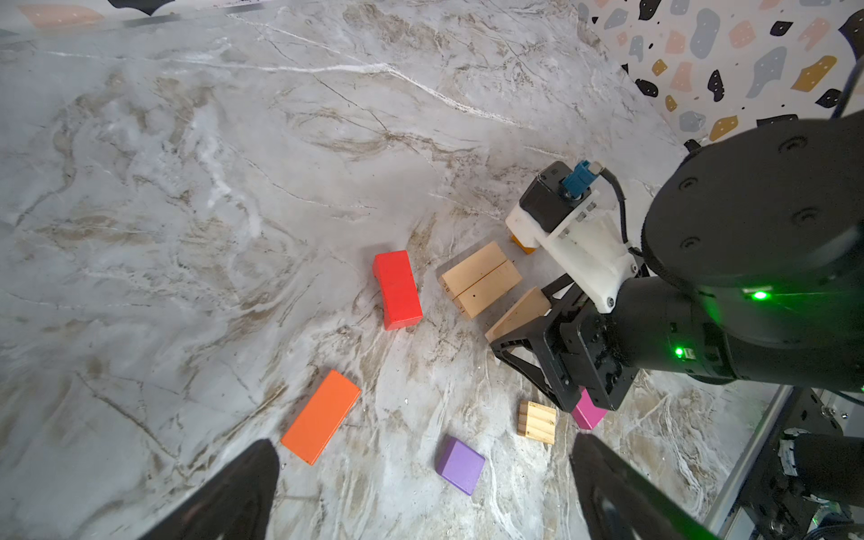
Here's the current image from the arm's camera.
Question: Shifting my gaze from the purple cube @ [460, 464] to the orange block @ [313, 428] in this shot, do my eyes move left or right?
Answer: left

Question: Sideways bump of the orange block @ [313, 428] with the gripper: trailing edge is right or left, camera view?
Answer: right

Question: With scissors working up from the picture's bottom, which of the purple cube @ [460, 464] or the red block @ [391, 267] do they reach first?
Answer: the purple cube

